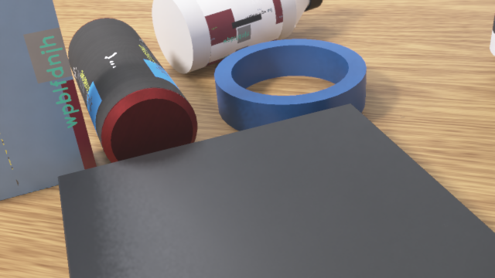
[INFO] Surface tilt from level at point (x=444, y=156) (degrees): 0°
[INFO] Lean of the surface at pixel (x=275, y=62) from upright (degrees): 0°
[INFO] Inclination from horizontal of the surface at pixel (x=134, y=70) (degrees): 5°
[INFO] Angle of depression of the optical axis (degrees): 32°
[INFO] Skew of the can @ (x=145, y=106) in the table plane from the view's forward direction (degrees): 20°
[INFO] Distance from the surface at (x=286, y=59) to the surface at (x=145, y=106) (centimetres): 14.5 centimetres
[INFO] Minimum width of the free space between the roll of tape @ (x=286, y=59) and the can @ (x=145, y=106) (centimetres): 2.7 centimetres
